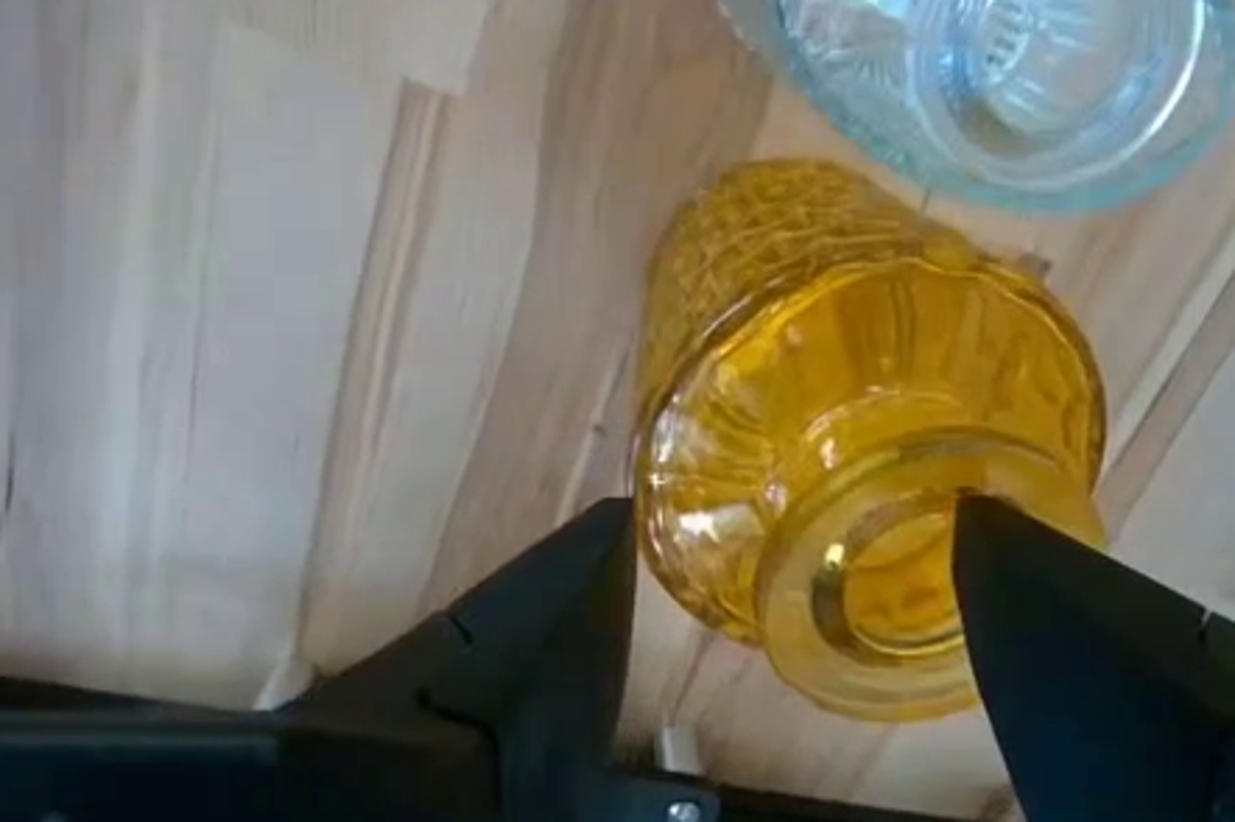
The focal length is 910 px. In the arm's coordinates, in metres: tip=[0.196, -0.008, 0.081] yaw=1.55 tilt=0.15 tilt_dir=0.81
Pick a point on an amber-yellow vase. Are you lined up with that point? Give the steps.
Amber-yellow vase: pixel (873, 376)
Where the gripper would land: (809, 536)
Offset right in the picture ≈ 0.011 m
Offset up in the picture ≈ 0.015 m
Picture right, in the arm's axes = (cos(yaw), sin(yaw)) = (cos(1.55), sin(1.55)) = (0.021, 1.000)
Picture up, in the arm's axes = (-sin(yaw), cos(yaw)) = (-1.000, 0.021)
Move = offset right × picture right + offset up × picture up = 0.011 × (0.021, 1.000) + 0.015 × (-1.000, 0.021) = (-0.015, 0.011) m
New position = tip + move = (0.196, -0.008) + (-0.015, 0.011) = (0.181, 0.003) m
Length of the move = √((-0.015)² + 0.011²) = 0.019 m
Lined up (within 0.02 m)? 0.019 < 0.02, so yes
